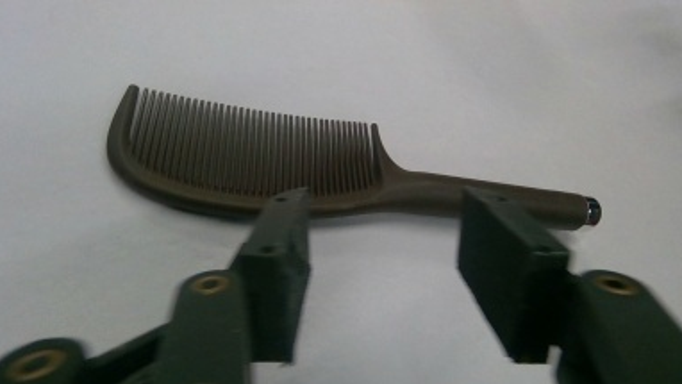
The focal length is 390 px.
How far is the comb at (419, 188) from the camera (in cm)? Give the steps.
Physical size ≈ 22.0 cm
Opposite edges: (108, 140), (600, 217)
Apparent size = √((600 - 108)² + (217 - 140)²) = 498 px
Distance from the camera = focal length · physical size / apparent size = 390 · 22.0 / 498 = 17.2 cm
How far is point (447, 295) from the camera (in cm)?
16.5
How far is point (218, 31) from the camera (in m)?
0.184
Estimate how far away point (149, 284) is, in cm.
12.6
